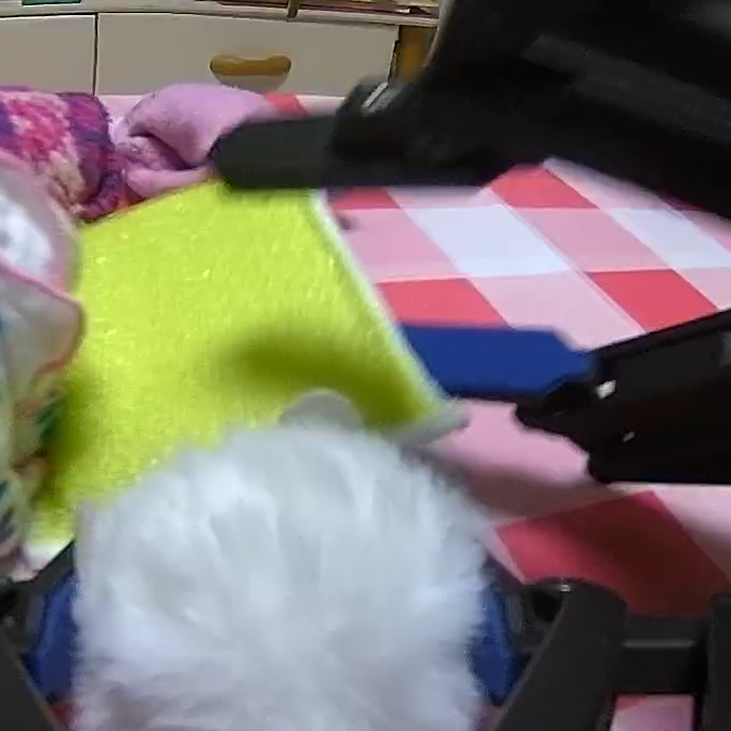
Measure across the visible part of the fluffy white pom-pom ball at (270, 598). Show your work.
Physical span ≈ 5.7 cm
Edge pixels: (79, 590), (481, 608)
Apparent span = √((481 − 79)² + (608 − 590)²) = 402 px
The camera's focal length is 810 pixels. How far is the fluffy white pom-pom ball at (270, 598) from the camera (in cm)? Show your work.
Distance from the camera = focal length × physical span ÷ apparent span = 810 × 5.7 ÷ 402 = 11.5 cm
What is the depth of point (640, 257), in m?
0.323
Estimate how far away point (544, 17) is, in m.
0.098
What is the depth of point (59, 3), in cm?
116.8
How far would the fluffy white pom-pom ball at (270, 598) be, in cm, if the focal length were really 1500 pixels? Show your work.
Distance from the camera = focal length × physical span ÷ apparent span = 1500 × 5.7 ÷ 402 = 21.3 cm
